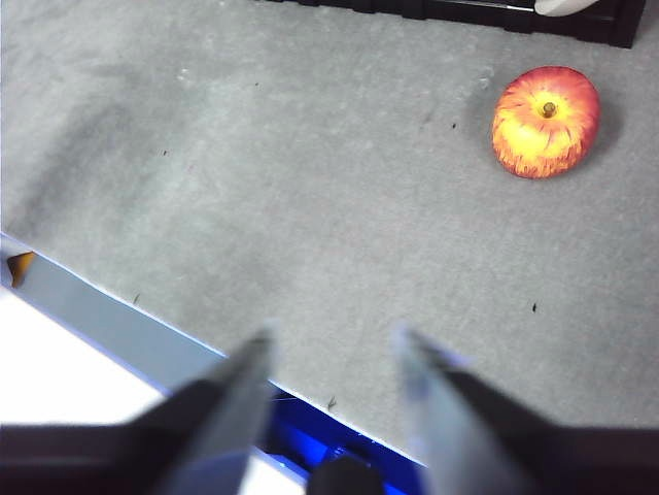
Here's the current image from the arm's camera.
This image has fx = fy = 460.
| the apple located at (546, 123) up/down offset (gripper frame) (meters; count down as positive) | -0.04 |
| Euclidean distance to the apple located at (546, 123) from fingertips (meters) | 0.24 |
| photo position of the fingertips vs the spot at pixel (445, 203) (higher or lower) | lower |
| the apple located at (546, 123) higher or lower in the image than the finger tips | higher |
